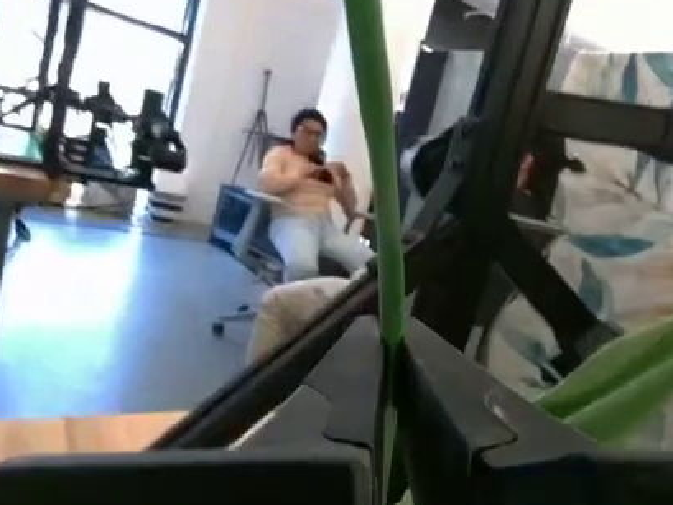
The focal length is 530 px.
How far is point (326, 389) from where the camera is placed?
7.4 cm

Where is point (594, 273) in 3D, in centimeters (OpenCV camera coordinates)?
(96.9, 8.0, 198.7)

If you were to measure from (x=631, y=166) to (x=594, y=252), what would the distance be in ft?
1.101

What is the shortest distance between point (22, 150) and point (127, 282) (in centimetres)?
172.6

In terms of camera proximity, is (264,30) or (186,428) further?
(264,30)

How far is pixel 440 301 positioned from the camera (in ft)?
1.088

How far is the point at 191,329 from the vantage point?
2690mm

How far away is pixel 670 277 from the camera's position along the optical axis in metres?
1.766

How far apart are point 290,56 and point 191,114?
87.0 cm

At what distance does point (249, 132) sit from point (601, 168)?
8.848 ft

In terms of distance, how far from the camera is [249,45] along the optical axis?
3909 mm

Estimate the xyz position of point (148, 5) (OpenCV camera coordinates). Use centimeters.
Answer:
(-127.7, -168.3, 361.3)

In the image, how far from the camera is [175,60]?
3732 mm

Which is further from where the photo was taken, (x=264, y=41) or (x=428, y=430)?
(x=264, y=41)

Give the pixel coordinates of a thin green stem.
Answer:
(382,198)

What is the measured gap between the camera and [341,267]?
2.373m

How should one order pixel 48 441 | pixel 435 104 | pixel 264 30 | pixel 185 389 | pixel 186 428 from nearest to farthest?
pixel 186 428 → pixel 48 441 → pixel 185 389 → pixel 435 104 → pixel 264 30

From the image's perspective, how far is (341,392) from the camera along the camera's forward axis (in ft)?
0.238
